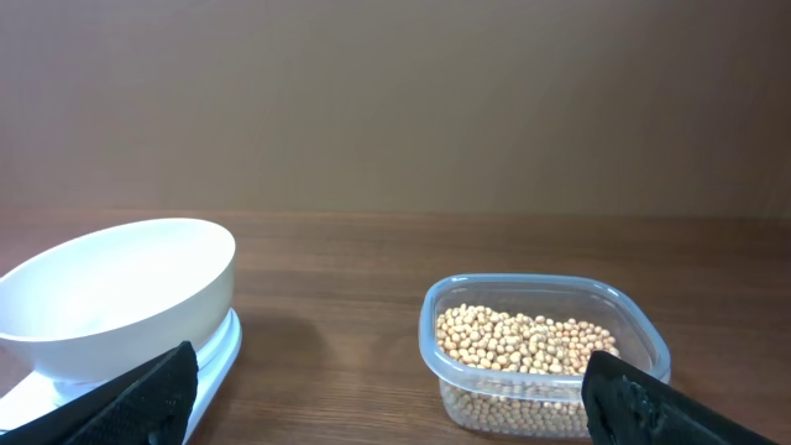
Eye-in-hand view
Were the bowl at pixel (125, 292) exchanged with an item placed at the very middle of the picture, in which direction, right or left, would the item be carried? Answer in JSON.
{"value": "left"}
If the bowl at pixel (125, 292) is the target, which direction of camera turn would correct the aim, right or left? Answer in JSON.
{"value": "left"}
